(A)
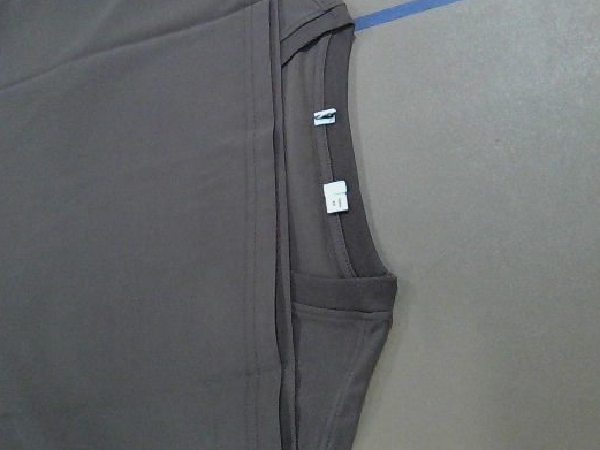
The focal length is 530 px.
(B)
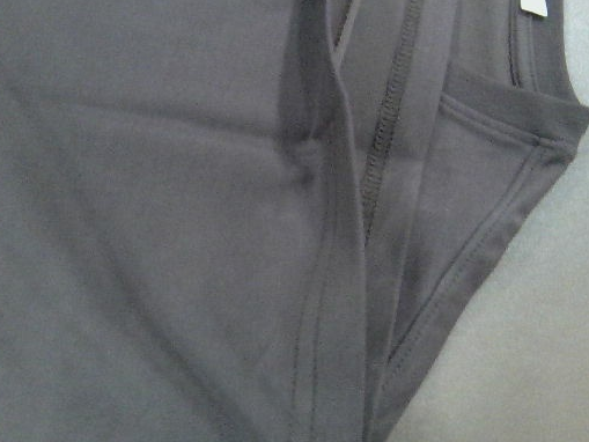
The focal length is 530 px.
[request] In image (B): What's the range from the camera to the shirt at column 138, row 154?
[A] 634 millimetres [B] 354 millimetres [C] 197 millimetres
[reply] [C] 197 millimetres
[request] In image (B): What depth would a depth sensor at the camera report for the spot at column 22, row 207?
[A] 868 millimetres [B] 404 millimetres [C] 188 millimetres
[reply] [C] 188 millimetres
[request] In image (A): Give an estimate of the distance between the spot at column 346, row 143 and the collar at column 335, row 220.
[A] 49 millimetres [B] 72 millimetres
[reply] [A] 49 millimetres
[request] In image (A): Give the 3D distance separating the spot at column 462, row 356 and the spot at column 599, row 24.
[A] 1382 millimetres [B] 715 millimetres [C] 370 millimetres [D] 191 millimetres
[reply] [D] 191 millimetres
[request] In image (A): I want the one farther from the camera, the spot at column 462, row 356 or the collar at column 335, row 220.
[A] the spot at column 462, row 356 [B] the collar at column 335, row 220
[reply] [B] the collar at column 335, row 220
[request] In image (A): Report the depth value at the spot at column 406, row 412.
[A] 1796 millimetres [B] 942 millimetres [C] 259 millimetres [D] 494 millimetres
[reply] [C] 259 millimetres
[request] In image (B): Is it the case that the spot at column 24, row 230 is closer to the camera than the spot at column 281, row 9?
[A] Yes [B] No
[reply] [A] Yes
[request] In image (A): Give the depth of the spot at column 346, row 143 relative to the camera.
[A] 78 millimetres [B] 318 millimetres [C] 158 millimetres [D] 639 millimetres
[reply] [B] 318 millimetres
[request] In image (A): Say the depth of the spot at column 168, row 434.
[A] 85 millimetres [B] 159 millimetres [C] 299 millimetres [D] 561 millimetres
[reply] [C] 299 millimetres
